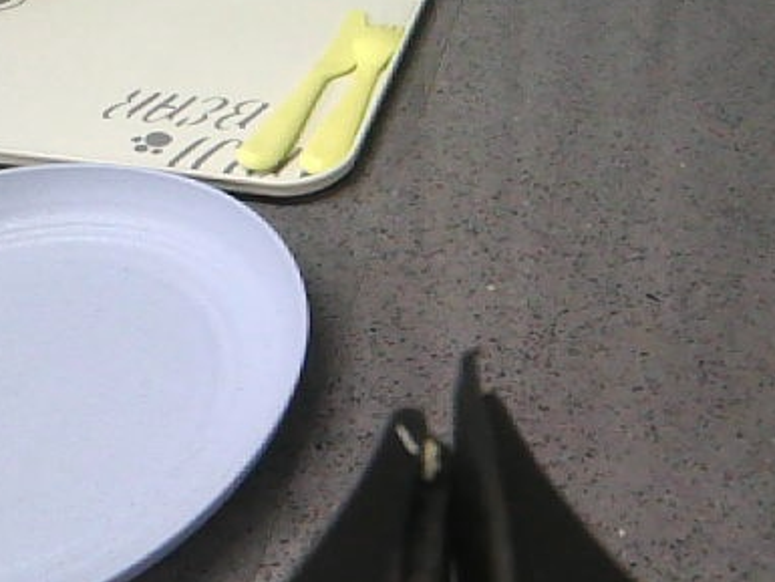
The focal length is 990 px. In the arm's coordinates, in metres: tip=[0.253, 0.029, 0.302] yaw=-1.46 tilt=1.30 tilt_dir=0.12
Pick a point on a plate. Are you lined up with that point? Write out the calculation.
Plate: at (49, 353)
Spot straight below the gripper: below the image
Offset right in the image ≈ -0.164 m
Offset up in the image ≈ 0.207 m
Image right, in the arm's axes = (cos(yaw), sin(yaw)) = (cos(-1.46), sin(-1.46)) = (0.111, -0.994)
Image up, in the arm's axes = (-sin(yaw), cos(yaw)) = (0.994, 0.111)
Move = offset right · image right + offset up · image up = -0.164 · (0.111, -0.994) + 0.207 · (0.994, 0.111) = (0.188, 0.186) m
Goal = tip + move = (0.253, 0.029) + (0.188, 0.186) = (0.441, 0.215) m
Length of the move = √(0.188² + 0.186²) = 0.264 m
Lined up (within 0.02 m)? 0.264 ≥ 0.02, so no
